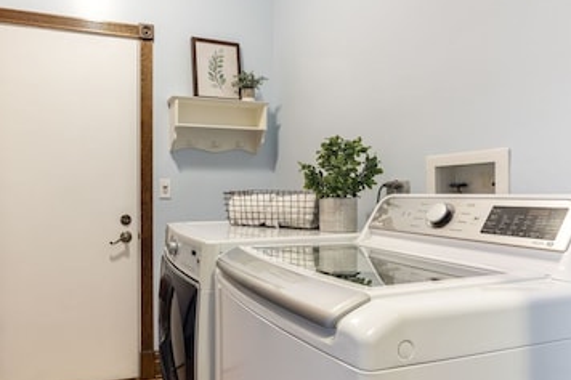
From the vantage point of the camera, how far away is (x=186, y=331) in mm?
1270

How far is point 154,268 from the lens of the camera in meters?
2.33

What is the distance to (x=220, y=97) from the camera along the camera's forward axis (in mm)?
2497

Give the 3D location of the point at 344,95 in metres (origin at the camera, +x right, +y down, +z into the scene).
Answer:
(0.25, -0.45, 2.03)

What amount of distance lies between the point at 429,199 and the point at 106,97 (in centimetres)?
183

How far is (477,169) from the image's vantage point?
140 centimetres

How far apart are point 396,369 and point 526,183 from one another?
0.86 metres

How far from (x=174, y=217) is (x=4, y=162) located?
981 millimetres

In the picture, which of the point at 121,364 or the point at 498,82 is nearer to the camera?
the point at 498,82

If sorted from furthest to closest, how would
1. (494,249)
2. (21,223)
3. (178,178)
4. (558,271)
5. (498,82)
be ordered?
(178,178) → (21,223) → (498,82) → (494,249) → (558,271)

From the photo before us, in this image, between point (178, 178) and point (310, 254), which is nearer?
point (310, 254)

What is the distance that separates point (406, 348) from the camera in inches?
23.3

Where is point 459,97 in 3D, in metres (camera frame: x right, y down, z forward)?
(0.54, -0.30, 1.45)

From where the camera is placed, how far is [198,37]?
2489mm

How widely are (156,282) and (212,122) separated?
3.40 ft

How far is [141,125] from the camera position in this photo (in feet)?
7.58

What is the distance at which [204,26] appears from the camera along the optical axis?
253 cm

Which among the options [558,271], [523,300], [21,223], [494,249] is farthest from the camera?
[21,223]

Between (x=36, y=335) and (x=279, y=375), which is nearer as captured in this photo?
(x=279, y=375)

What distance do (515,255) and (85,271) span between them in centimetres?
205

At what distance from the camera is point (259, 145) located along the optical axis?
2642 millimetres

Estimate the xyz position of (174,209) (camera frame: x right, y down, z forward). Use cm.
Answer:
(-70, 12, 242)

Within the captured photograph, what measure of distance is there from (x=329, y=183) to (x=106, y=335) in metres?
1.60
